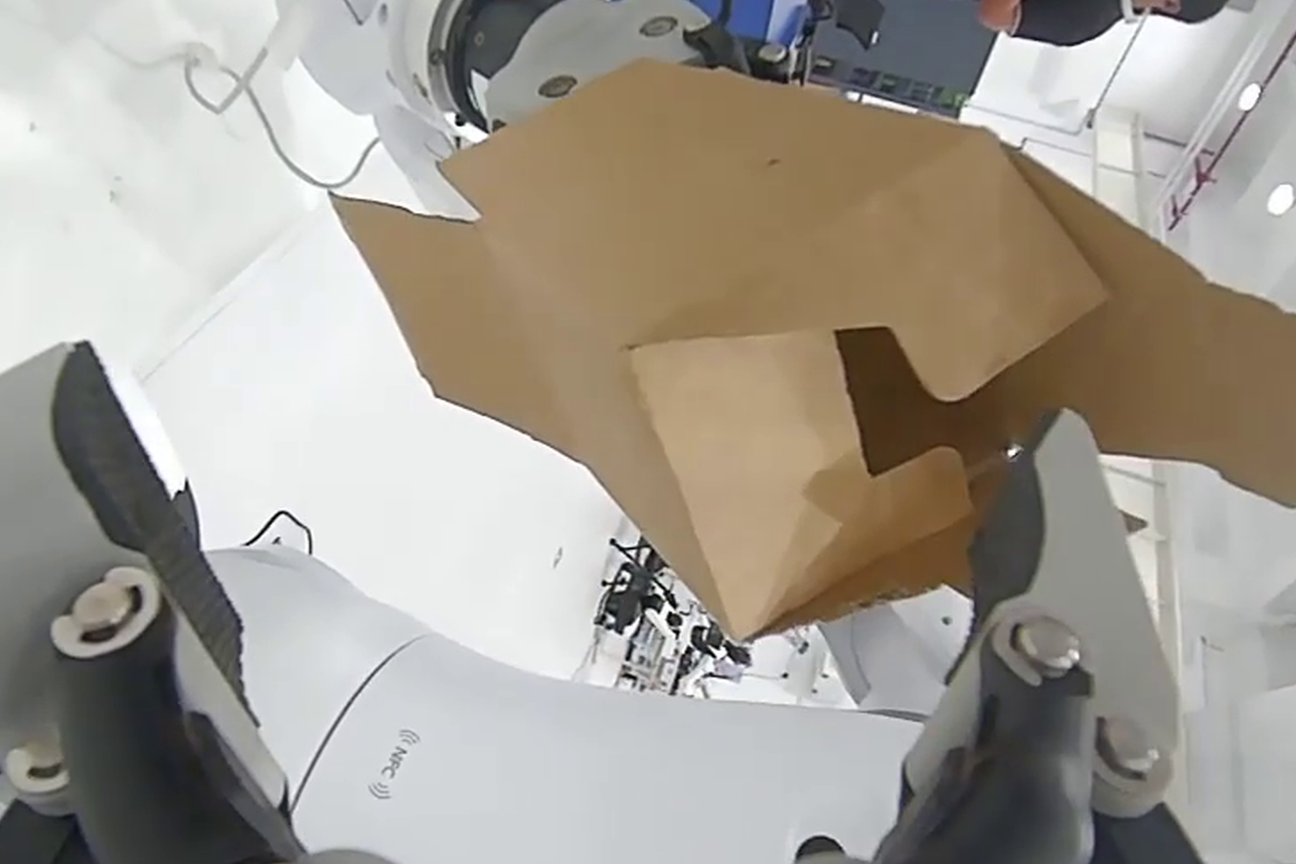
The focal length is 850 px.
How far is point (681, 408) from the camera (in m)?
0.146
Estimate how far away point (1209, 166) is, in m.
6.524
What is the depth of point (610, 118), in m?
0.213
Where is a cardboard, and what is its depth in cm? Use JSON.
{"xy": [797, 319], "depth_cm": 13.7}
